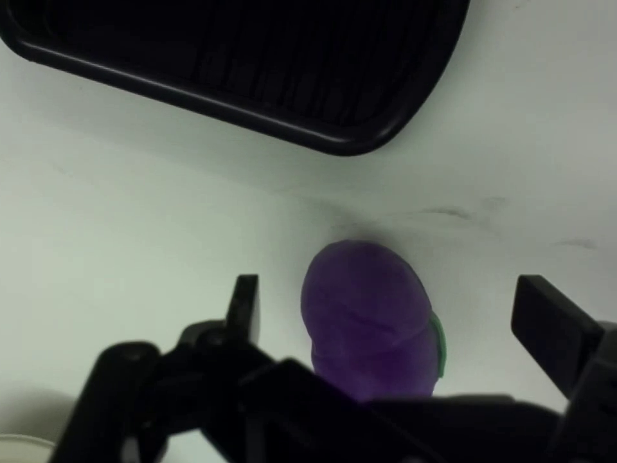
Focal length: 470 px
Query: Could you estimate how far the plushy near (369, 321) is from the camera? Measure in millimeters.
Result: That's 212 millimeters.
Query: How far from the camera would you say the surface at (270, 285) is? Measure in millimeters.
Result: Roughly 277 millimeters.
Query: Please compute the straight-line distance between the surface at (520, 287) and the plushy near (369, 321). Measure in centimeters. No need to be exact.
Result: It's about 7 centimeters.
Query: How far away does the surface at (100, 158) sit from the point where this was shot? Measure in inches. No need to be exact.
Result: The surface at (100, 158) sits about 11 inches away.
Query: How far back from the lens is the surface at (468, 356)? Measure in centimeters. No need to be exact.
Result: 27 centimeters or so.
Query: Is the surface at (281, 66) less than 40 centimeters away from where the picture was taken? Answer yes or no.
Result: Yes
